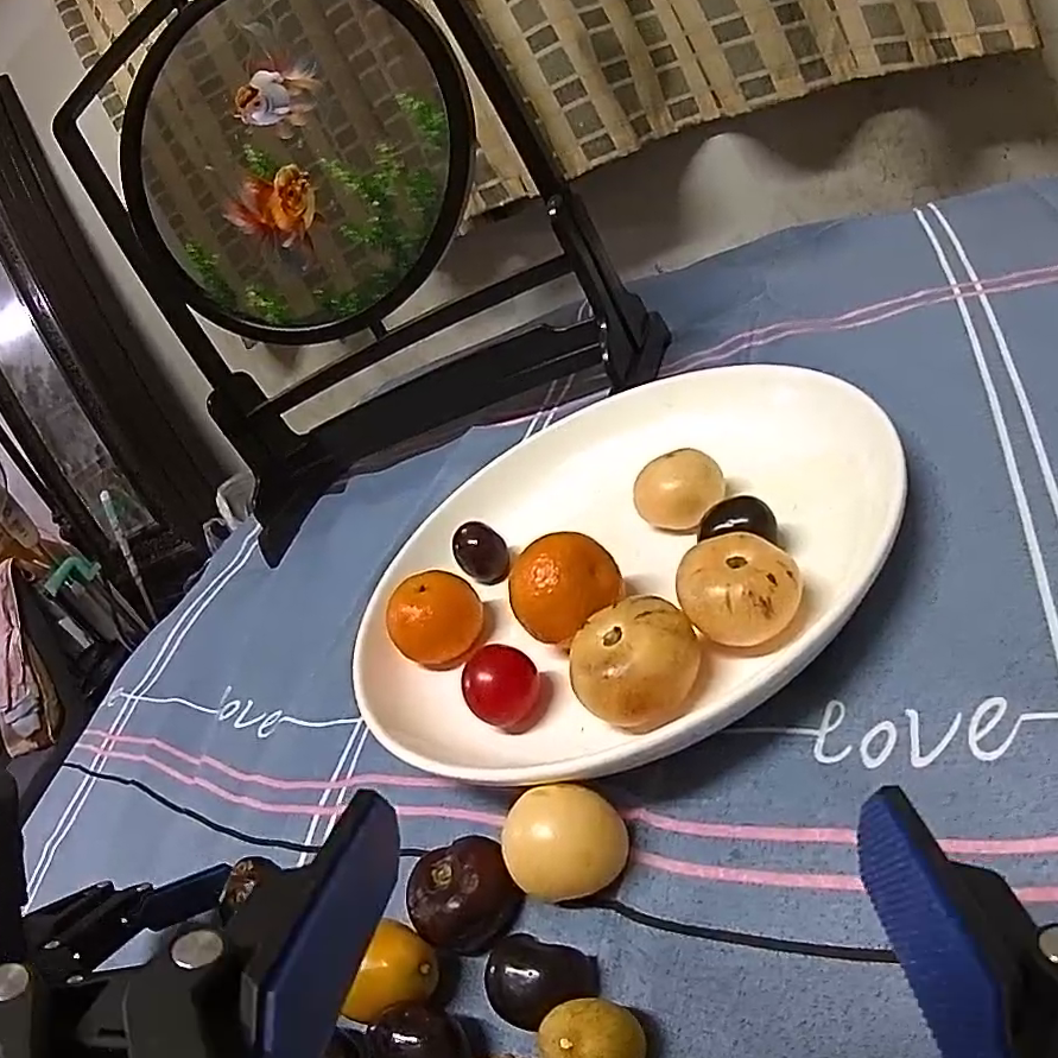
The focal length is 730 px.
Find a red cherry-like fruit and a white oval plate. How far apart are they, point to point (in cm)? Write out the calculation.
Red cherry-like fruit: pixel (500, 686), depth ~ 26.7 cm
White oval plate: pixel (863, 438), depth ~ 28.8 cm
Offset across the image ~ 17.6 cm
Depth offset = 28.8 - 26.7 = 2.1 cm
Distance = sqrt(offset across the image**2 + depth offset**2) = sqrt(17.6**2 + 2.1**2) = 17.7 cm
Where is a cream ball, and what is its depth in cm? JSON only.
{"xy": [565, 841], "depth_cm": 20.8}
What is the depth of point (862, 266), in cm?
44.1
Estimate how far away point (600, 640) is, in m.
0.25
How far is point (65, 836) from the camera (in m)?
0.39
